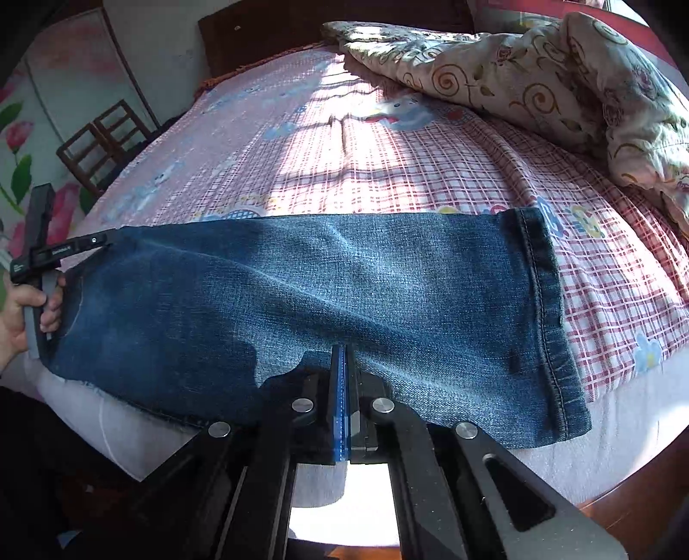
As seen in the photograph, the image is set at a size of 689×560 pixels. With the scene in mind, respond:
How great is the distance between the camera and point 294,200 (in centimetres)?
23.9

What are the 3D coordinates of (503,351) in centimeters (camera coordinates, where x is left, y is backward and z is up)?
(-8.5, -12.1, -3.4)

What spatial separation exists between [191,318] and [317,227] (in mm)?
115

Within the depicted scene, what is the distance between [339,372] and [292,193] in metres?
0.202

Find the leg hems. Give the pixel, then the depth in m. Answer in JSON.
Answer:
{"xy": [538, 302], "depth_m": 0.122}

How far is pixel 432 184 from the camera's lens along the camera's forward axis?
203 millimetres

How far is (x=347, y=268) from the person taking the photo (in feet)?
0.560

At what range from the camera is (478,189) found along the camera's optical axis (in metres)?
0.190

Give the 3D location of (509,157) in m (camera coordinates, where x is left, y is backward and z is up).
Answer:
(-0.153, -0.190, 0.121)

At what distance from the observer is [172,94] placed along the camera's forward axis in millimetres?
1390

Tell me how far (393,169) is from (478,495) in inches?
9.62

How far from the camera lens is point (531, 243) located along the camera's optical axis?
133 mm

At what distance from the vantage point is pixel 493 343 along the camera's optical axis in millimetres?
126

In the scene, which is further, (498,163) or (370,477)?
(498,163)

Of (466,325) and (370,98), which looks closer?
(466,325)

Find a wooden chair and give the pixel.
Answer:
[100, 141]

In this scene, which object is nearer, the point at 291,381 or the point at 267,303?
the point at 291,381

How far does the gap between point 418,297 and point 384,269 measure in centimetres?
2.8

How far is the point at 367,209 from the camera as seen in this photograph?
8.01 inches
